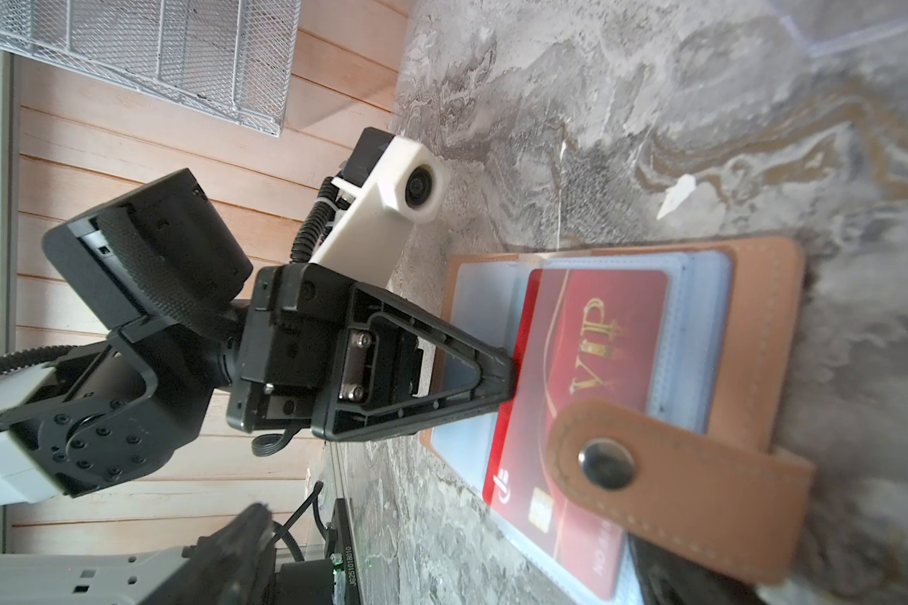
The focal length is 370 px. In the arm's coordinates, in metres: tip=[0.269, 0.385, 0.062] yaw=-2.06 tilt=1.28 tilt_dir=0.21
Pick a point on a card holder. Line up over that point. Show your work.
Card holder: pixel (758, 329)
Where the gripper would land: (575, 516)
Offset right in the image ≈ 0.055 m
Offset up in the image ≈ 0.039 m
Image right, in the arm's axes = (cos(yaw), sin(yaw)) = (cos(-2.06), sin(-2.06)) = (-0.470, -0.883)
Image up, in the arm's axes = (-sin(yaw), cos(yaw)) = (0.883, -0.470)
Move = offset right · image right + offset up · image up = 0.055 · (-0.470, -0.883) + 0.039 · (0.883, -0.470) = (0.009, -0.067) m
Target = tip + move = (0.269, 0.385) + (0.009, -0.067) = (0.278, 0.318) m
Length of the move = √(0.009² + (-0.067)²) = 0.068 m
Lined up already (within 0.02 m)? 0.068 ≥ 0.02, so no
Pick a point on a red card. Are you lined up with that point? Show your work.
Red card: pixel (594, 353)
Where the gripper would land: (575, 516)
Offset right in the image ≈ 0.016 m
Offset up in the image ≈ 0.042 m
Image right, in the arm's axes = (cos(yaw), sin(yaw)) = (cos(-2.06), sin(-2.06)) = (-0.470, -0.883)
Image up, in the arm's axes = (-sin(yaw), cos(yaw)) = (0.883, -0.470)
Move = offset right · image right + offset up · image up = 0.016 · (-0.470, -0.883) + 0.042 · (0.883, -0.470) = (0.030, -0.034) m
Target = tip + move = (0.269, 0.385) + (0.030, -0.034) = (0.299, 0.351) m
Length of the move = √(0.030² + (-0.034)²) = 0.045 m
Lined up (within 0.02 m)? 0.045 ≥ 0.02, so no
